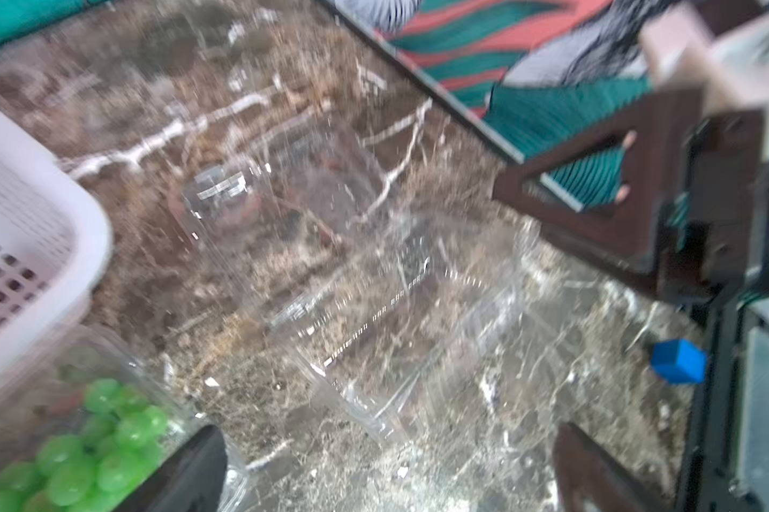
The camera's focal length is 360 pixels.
<question>Is the target, the small blue cube @ <678, 358>, left or right of where the fingers are? Answer in a sentence.</question>
<answer>Compared with the jaws, the small blue cube @ <678, 358> is off to the right.</answer>
<question>Project the fingertip-to-container @ <82, 403> vector onto the approach axis: how long is it? Answer in a sentence.</question>
<answer>The along-axis distance from the fingertips to the container @ <82, 403> works out to 10.6 cm.</answer>
<question>left/right distance from the fingertips to the container @ <82, 403>
Answer in a sentence.</question>
<answer>Seen from the wrist camera, the container @ <82, 403> is offset from the fingertips by 20.2 cm to the left.</answer>
<question>By how much should the gripper move forward to bring its tips level with the small blue cube @ <678, 358>? Answer in a sentence.</question>
<answer>In the pointing direction, the distance still to close between the jaws and the small blue cube @ <678, 358> is 20.9 cm.</answer>
